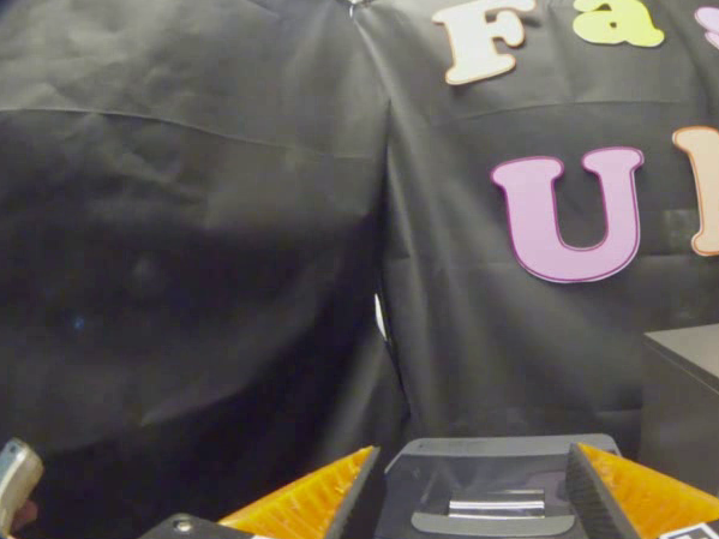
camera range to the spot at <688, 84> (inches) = 17.3
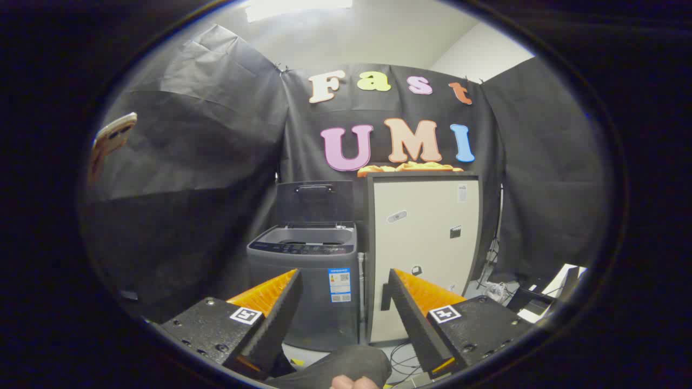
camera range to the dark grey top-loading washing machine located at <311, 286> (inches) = 16.9
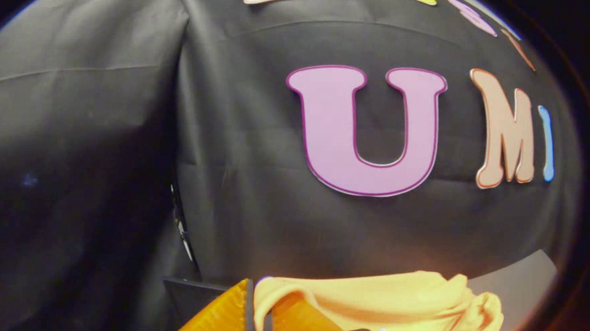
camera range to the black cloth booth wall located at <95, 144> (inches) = 8.4
